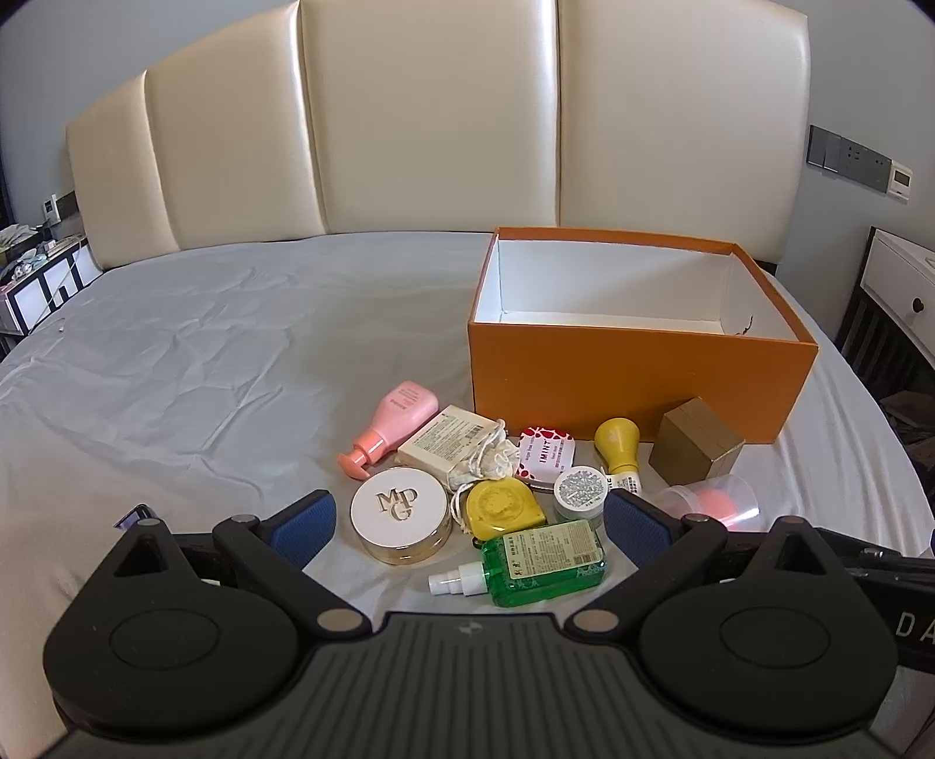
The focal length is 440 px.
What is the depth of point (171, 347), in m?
0.541
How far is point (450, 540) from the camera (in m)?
0.299
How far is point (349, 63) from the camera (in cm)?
58.0
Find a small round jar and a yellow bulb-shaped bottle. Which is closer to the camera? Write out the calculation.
Small round jar: pixel (401, 520), depth ≈ 28.7 cm
Yellow bulb-shaped bottle: pixel (618, 436), depth ≈ 32.6 cm
Comparison: 28.7 < 32.6
Answer: small round jar
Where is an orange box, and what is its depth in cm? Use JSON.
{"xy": [550, 327], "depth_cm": 29.8}
